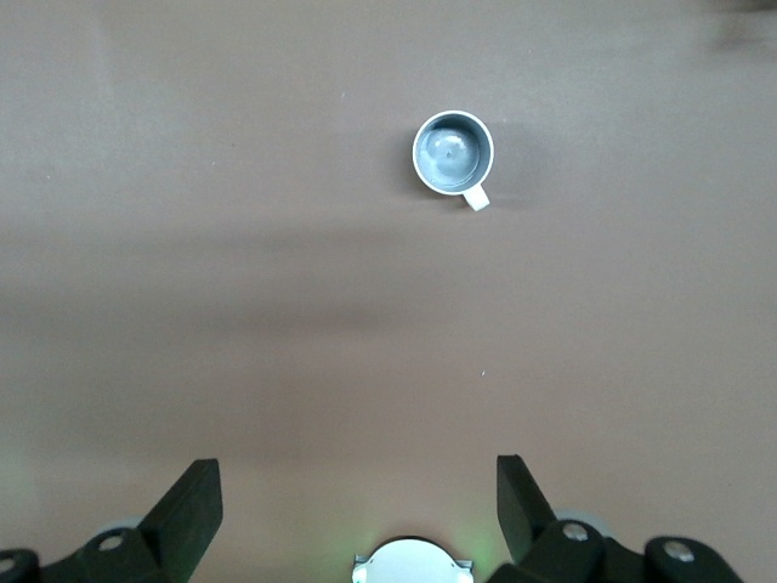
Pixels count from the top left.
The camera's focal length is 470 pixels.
The cup is roughly 9.2 centimeters across.
The cup sits 56.0 centimeters from the camera.
